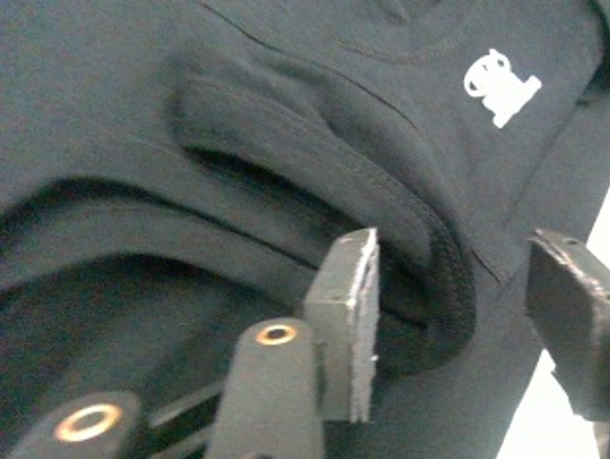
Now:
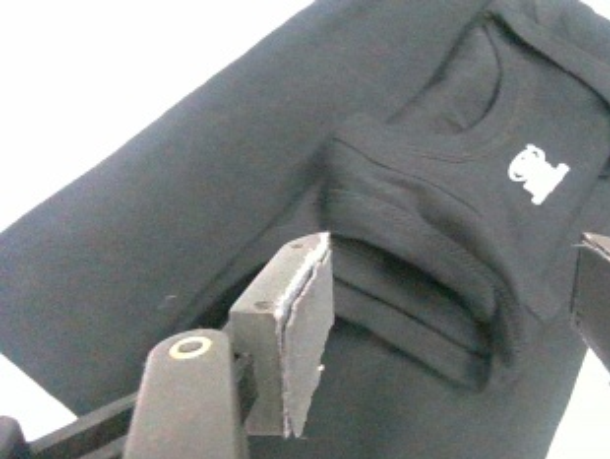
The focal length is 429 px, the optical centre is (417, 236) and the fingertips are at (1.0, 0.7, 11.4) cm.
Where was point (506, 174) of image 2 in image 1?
[460, 85]
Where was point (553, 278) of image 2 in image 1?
[516, 224]
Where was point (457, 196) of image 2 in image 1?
[390, 104]
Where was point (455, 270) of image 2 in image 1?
[377, 204]
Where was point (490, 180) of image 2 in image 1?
[438, 90]
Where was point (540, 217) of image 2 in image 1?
[502, 144]
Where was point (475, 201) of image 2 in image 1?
[415, 115]
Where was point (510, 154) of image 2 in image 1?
[466, 60]
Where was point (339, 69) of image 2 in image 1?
out of view
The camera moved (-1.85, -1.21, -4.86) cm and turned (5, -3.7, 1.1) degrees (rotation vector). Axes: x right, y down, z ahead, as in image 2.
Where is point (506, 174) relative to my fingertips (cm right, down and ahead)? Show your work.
Match in image 1: (460, 85)
Lens distortion: small
With the camera's turn undone = (460, 85) rotated by (-5, 3.7, -1.1) degrees = (484, 124)
Parallax in y = 124 − 174 = -50 px
Pixels from centre = 124 − 236 = -112 px
Depth = (focal length × move down − pixels from centre × move ahead) ÷ parallax = (429 × (-1.21) − (-112) × (-4.86)) ÷ (-50) = (-519.09 − 544.32) ÷ (-50) = -1063.41 ÷ (-50) = 21.3 cm
Right of the camera = (x − centre x) × depth ÷ focal length = (506 − 417) × 21.3 ÷ 429 = 4.4 cm
Down from the camera = (y − centre y) × depth ÷ focal length = (174 − 236) × 21.3 ÷ 429 = -3.1 cm
From the fingertips = (right, down, depth) − fingertips = (4.4, -3.1, 21.3) − (1.0, 0.7, 11.4) = (3.4, -3.8, 9.9) cm
Between the fingers? no
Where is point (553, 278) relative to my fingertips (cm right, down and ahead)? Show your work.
Match in image 1: (516, 224)
Lens distortion: small
With the camera's turn undone = (516, 224) rotated by (-5, 3.7, -1.1) degrees = (546, 259)
Parallax in y = 259 − 278 = -19 px
Pixels from centre = 259 − 236 = 23 px
Depth = (focal length × move down − pixels from centre × move ahead) ÷ parallax = (429 × (-1.21) − 23 × (-4.86)) ÷ (-19) = (-519.09 − (-111.78)) ÷ (-19) = -407.31 ÷ (-19) = 21.4 cm
Right of the camera = (x − centre x) × depth ÷ focal length = (553 − 417) × 21.4 ÷ 429 = 6.8 cm
Down from the camera = (y − centre y) × depth ÷ focal length = (278 − 236) × 21.4 ÷ 429 = 2.1 cm
From the fingertips = (right, down, depth) − fingertips = (6.8, 2.1, 21.4) − (1.0, 0.7, 11.4) = (5.8, 1.4, 10.0) cm
Between the fingers? no
